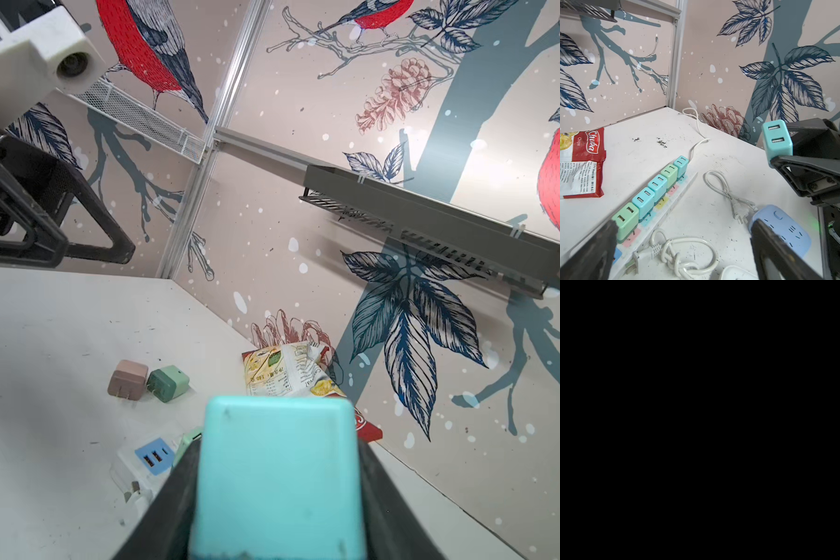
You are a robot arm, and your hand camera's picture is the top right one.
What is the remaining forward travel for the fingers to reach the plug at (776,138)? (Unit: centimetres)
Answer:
Around 9.8 centimetres
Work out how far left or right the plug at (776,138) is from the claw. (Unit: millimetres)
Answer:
109 millimetres right
